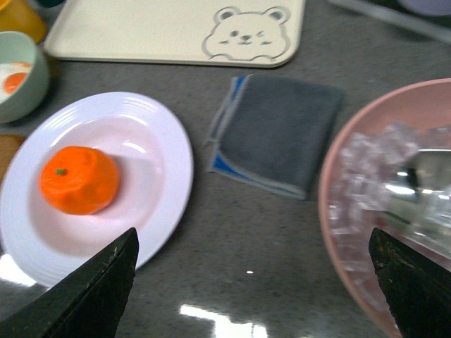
- fingertip plane to the orange at (79,179): 15cm.
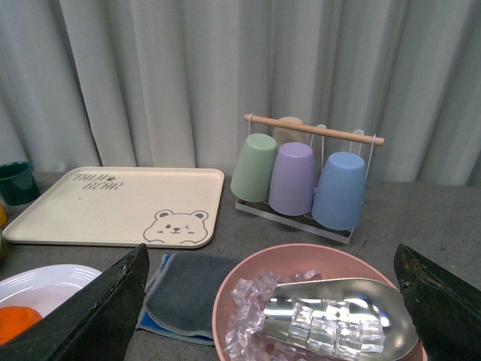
- fingertip plane to the plate at (40,289): 21cm.
